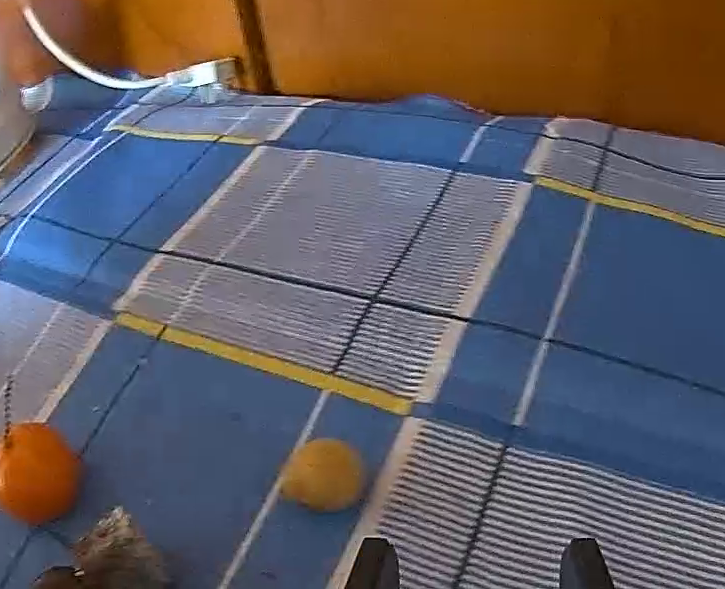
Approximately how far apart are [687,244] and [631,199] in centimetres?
4.3

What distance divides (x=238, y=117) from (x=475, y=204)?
209 mm

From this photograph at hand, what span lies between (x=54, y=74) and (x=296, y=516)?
56.4cm

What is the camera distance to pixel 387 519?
0.207m

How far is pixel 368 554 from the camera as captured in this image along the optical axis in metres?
0.109

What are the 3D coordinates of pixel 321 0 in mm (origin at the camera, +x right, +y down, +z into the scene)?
(-37, -212, 409)

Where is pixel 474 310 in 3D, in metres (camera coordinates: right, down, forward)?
(0.049, 0.007, 0.268)

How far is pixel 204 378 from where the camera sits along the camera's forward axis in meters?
0.267

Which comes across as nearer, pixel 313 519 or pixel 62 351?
pixel 313 519

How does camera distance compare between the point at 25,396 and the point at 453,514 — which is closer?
the point at 453,514

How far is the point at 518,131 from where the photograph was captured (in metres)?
0.362

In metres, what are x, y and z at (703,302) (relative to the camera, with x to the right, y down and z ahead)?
(0.155, 0.000, 0.251)

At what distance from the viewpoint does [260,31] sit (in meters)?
0.450

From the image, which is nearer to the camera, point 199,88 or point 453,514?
point 453,514

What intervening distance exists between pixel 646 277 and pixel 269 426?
18.3cm

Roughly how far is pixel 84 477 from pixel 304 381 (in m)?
0.108

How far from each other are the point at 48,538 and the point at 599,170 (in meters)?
0.335

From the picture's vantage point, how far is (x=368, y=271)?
29.6cm

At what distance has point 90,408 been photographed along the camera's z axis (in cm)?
26.8

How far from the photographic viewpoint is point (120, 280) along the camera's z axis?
32.6cm

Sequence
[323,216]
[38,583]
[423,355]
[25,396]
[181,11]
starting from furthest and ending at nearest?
[181,11] > [323,216] > [25,396] > [423,355] > [38,583]

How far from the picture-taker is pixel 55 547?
21.9cm

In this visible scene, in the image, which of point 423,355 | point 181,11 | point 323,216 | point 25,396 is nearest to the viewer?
point 423,355
